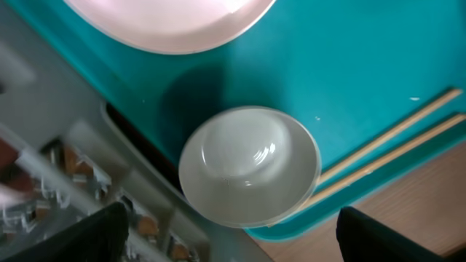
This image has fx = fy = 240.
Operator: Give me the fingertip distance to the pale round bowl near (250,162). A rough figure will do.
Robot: Roughly 15 cm.
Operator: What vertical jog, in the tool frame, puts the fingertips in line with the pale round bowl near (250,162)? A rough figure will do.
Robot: 7 cm down.
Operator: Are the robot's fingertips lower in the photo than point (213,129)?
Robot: Yes.
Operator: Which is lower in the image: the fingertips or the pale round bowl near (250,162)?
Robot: The fingertips.
